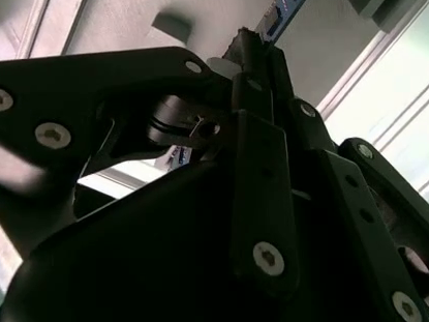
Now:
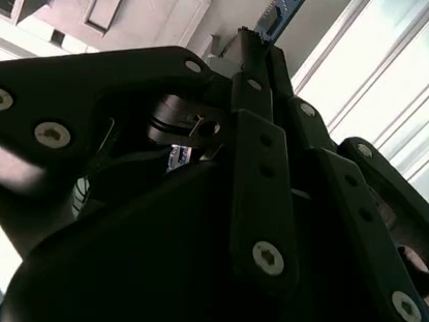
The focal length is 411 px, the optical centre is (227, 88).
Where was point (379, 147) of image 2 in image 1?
hidden
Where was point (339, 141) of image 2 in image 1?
hidden
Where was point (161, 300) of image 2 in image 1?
on the gripper
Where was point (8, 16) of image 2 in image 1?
out of view
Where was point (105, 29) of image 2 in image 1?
hidden
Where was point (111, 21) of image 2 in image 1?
hidden
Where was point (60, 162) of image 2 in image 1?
on the gripper
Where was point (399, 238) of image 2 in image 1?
on the gripper
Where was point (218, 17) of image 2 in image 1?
hidden
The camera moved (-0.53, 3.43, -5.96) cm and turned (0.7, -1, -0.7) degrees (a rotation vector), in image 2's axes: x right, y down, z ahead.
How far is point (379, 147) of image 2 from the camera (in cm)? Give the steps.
In image 1: hidden, so can't triangulate
Estimated depth ≈ 30.6 cm
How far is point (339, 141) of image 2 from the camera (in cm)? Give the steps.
In image 1: hidden, so can't triangulate
Estimated depth ≈ 30.6 cm
